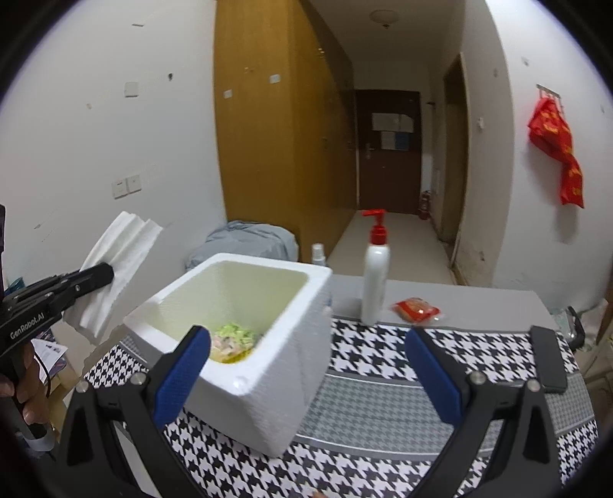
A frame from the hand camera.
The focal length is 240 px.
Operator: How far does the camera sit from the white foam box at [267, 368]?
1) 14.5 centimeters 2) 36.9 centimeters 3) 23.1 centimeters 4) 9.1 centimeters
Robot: 1)
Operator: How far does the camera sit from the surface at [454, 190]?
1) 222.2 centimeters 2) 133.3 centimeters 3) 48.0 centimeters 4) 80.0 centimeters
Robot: 1)
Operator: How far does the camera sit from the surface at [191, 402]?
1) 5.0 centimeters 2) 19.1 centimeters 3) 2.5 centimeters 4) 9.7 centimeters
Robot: 2)
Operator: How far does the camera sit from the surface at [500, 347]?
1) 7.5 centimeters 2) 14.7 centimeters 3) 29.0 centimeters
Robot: 3)
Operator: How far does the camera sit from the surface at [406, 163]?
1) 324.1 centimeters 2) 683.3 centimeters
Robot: 1)
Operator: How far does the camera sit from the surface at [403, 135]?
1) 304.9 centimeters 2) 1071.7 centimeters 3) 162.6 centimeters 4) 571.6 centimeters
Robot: 1)
